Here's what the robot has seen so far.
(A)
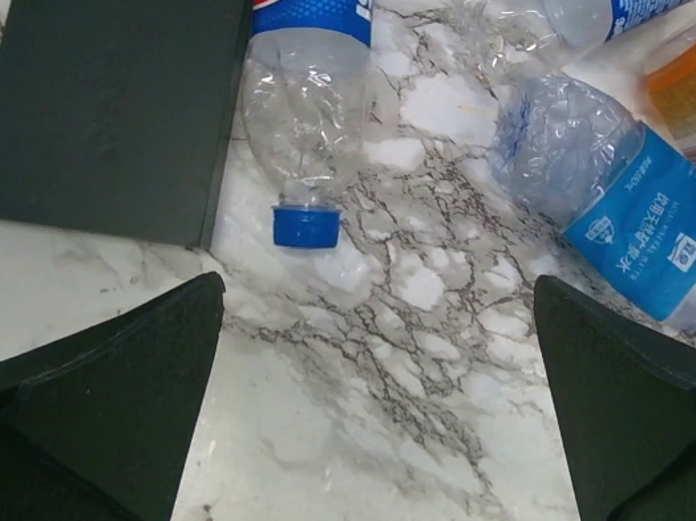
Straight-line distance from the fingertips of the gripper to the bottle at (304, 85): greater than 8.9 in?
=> No.
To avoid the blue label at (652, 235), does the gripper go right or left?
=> left
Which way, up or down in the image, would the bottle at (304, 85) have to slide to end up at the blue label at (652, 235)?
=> down
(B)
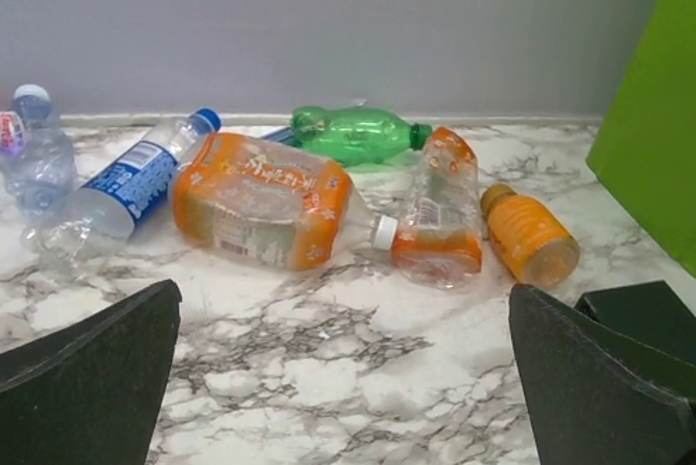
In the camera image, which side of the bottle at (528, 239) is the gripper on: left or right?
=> left
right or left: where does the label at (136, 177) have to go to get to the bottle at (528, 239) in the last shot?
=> right
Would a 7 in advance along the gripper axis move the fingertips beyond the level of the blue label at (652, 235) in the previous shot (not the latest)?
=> Yes.
